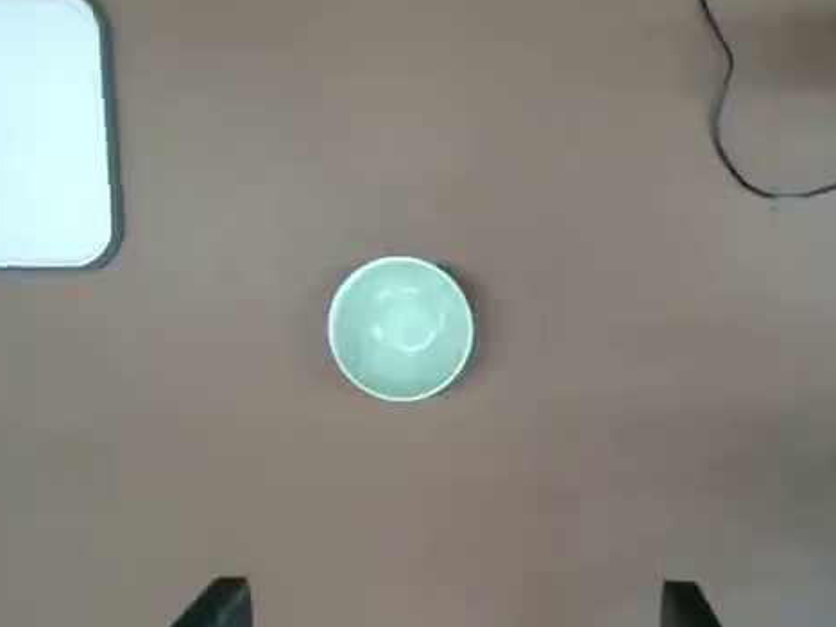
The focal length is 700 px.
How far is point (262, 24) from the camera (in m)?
0.602
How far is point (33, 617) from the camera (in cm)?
68.1
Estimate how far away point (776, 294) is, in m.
0.622
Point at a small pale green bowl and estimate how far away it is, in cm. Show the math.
Location: (400, 330)
Edges: (328, 329), (473, 329)
Apparent span = 473 - 328 = 145 px
Physical span ≈ 12.5 cm
Distance = focal length × physical span / apparent span = 700 × 12.5 / 145 = 60.3 cm
